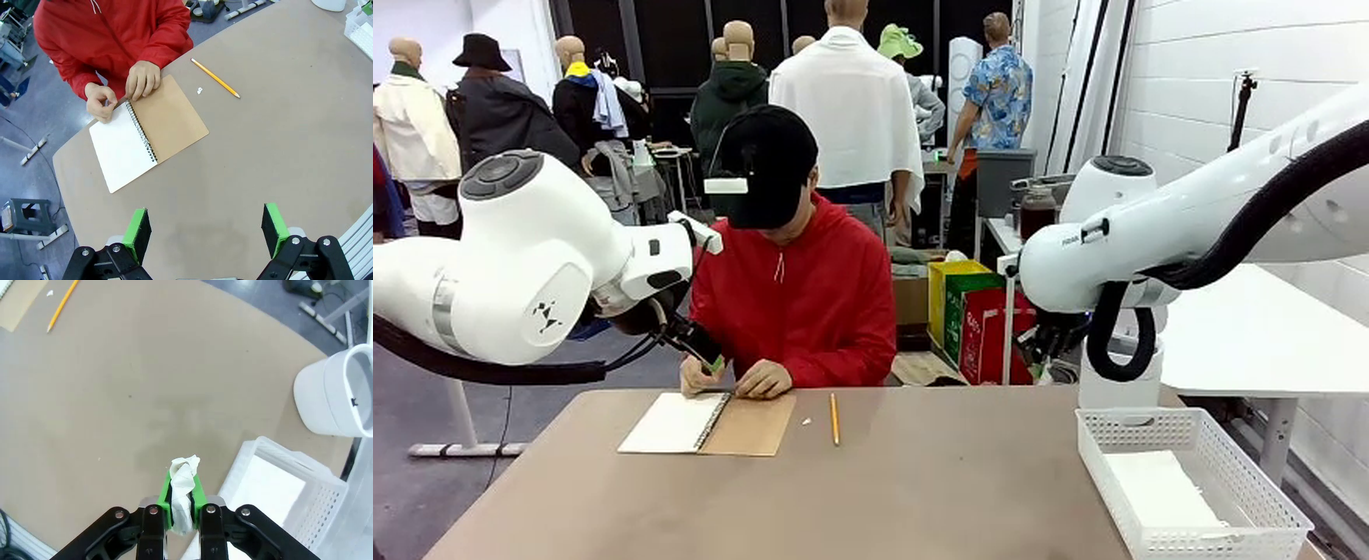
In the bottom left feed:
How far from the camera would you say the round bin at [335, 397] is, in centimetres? Estimated at 23.5 cm.
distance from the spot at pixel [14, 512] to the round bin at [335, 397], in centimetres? roughly 60.7 cm
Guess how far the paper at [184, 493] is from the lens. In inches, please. It's 4.8 in away.
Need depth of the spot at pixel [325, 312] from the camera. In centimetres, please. About 132.0 cm.
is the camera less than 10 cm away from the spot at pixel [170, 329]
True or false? False.
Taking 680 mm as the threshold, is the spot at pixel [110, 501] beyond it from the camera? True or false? False.
